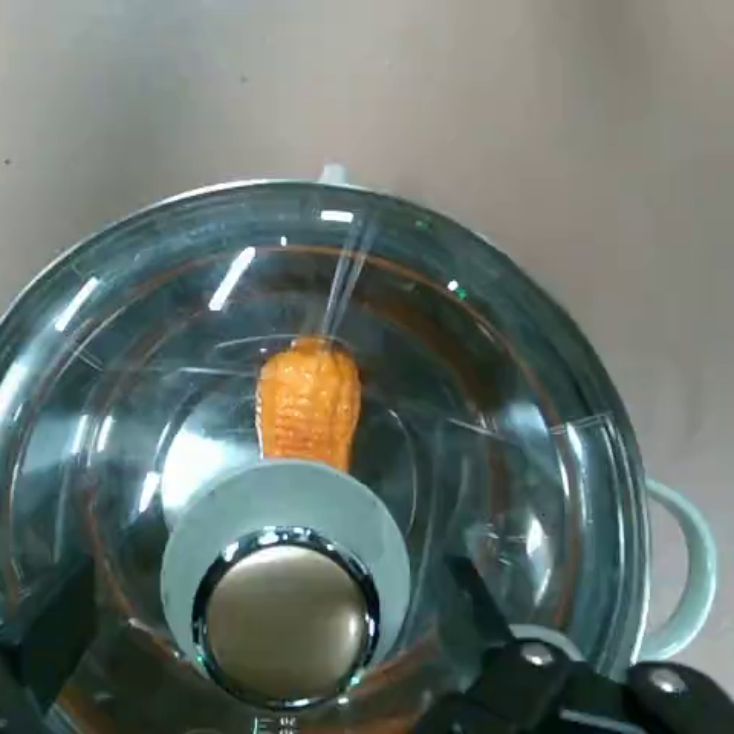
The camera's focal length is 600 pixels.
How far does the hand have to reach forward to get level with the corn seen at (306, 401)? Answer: About 6.6 centimetres, forward only.
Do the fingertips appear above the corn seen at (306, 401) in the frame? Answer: No.
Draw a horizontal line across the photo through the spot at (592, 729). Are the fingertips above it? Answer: Yes.
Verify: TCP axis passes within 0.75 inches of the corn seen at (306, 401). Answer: No
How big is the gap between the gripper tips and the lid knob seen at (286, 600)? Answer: About 3.9 centimetres.
